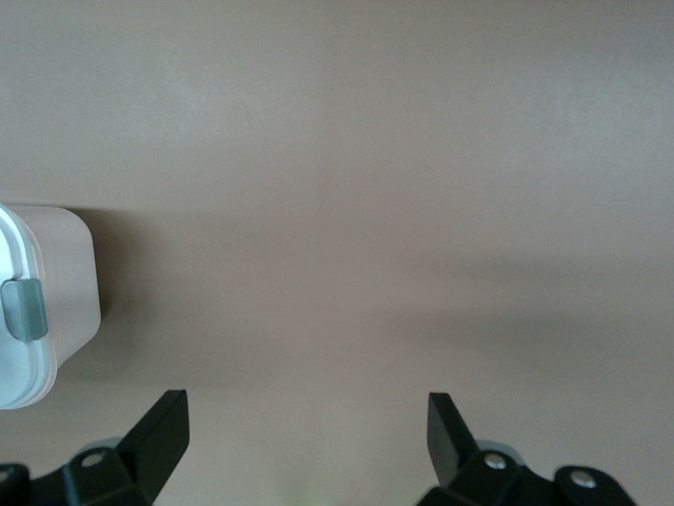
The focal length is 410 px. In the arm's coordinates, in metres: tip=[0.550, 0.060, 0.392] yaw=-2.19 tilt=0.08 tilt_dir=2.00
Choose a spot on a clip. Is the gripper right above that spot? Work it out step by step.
Clip: at (23, 310)
Going straight down, the gripper lands at: (341, 244)
Gap right in the image ≈ -0.320 m
Gap up in the image ≈ -0.042 m
Image right, in the arm's axes = (cos(yaw), sin(yaw)) = (cos(-2.19), sin(-2.19)) = (-0.580, -0.814)
Image up, in the arm's axes = (-sin(yaw), cos(yaw)) = (0.814, -0.580)
Move = gap right × image right + gap up × image up = -0.320 × (-0.580, -0.814) + (-0.042) × (0.814, -0.580) = (0.151, 0.285) m
Goal = tip + move = (0.550, 0.060) + (0.151, 0.285) = (0.701, 0.345) m
Distance to move = √(0.151² + 0.285²) = 0.323 m
Lined up (within 0.02 m)? 0.323 ≥ 0.02, so no
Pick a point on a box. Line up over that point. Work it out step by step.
Box: at (64, 273)
Going straight down, the gripper lands at: (341, 244)
Gap right in the image ≈ -0.323 m
Gap up in the image ≈ -0.019 m
Image right, in the arm's axes = (cos(yaw), sin(yaw)) = (cos(-2.19), sin(-2.19)) = (-0.580, -0.814)
Image up, in the arm's axes = (-sin(yaw), cos(yaw)) = (0.814, -0.580)
Move = gap right × image right + gap up × image up = -0.323 × (-0.580, -0.814) + (-0.019) × (0.814, -0.580) = (0.172, 0.274) m
Goal = tip + move = (0.550, 0.060) + (0.172, 0.274) = (0.722, 0.334) m
Distance to move = √(0.172² + 0.274²) = 0.324 m
Lined up before the move (within 0.02 m)? 0.324 ≥ 0.02, so no
